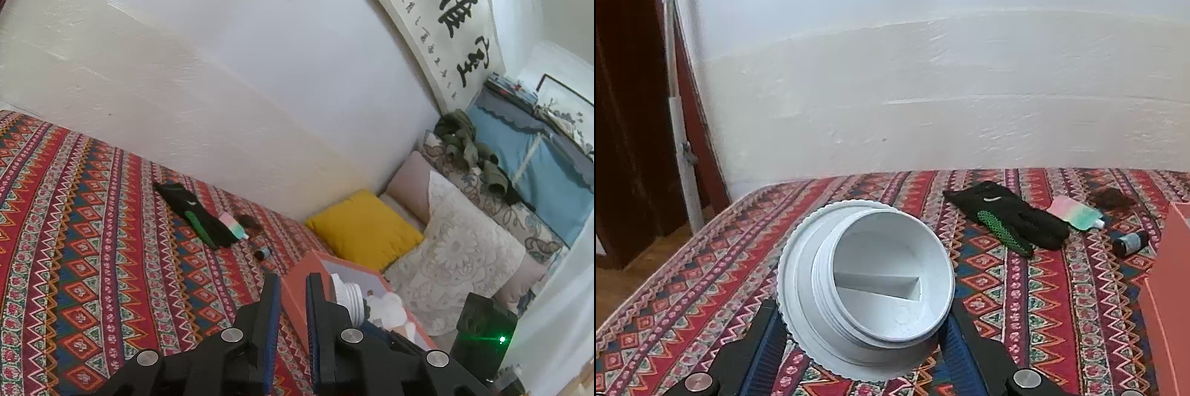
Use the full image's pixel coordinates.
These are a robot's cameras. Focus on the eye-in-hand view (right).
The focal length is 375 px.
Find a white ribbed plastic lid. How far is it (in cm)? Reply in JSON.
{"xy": [867, 287], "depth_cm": 10.6}
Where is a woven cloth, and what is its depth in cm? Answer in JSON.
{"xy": [1053, 305], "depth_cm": 36.9}
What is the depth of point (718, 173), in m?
1.032
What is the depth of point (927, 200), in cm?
64.2
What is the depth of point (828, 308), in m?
0.093
